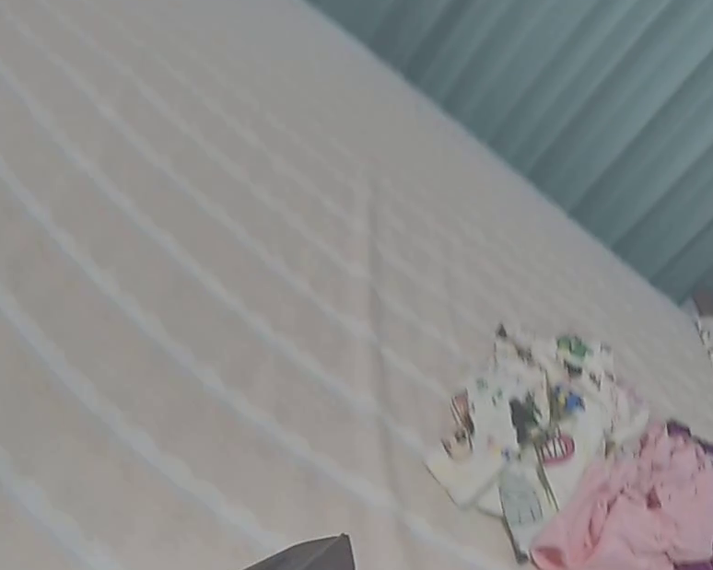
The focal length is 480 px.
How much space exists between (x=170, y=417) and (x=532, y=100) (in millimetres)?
1467

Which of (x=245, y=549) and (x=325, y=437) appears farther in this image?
(x=325, y=437)

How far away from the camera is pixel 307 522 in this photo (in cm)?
32.9

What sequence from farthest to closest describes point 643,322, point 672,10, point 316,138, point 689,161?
point 689,161 > point 672,10 > point 643,322 > point 316,138

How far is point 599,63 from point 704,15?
371mm

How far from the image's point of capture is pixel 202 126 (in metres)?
0.621

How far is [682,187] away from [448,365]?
4.286 feet

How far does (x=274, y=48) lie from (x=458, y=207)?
1.593ft

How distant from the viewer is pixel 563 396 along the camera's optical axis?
45.3 cm

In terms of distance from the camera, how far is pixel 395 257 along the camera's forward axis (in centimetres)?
62.7

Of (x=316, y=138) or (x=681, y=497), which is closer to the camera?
(x=681, y=497)

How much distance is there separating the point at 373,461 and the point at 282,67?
755mm

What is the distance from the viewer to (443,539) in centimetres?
35.8

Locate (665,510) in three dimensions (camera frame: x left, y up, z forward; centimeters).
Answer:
(-29.5, -23.6, 38.3)

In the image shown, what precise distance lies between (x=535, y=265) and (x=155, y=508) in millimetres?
726

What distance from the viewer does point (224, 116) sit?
0.667m

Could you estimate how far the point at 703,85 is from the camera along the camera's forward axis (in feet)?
3.805

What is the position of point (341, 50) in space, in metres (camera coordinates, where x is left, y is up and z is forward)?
(0.067, 0.572, 1.171)

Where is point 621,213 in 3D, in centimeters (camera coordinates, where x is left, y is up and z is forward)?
(-87.3, 26.0, 144.6)

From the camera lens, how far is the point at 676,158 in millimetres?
1289

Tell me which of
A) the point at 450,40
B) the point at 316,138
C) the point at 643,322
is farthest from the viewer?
the point at 450,40

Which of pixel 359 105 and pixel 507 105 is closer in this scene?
pixel 359 105

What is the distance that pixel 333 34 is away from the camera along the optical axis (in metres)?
1.243
